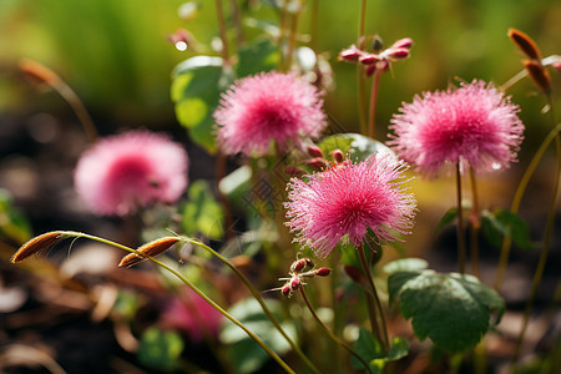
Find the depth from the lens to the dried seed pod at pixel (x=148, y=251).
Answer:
187 millimetres or so.
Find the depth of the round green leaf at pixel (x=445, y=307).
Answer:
About 212 millimetres from the camera.
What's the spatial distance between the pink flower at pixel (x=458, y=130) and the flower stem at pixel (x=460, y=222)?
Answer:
My estimate is 25 millimetres.
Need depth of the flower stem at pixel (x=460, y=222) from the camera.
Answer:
The depth is 220 millimetres.
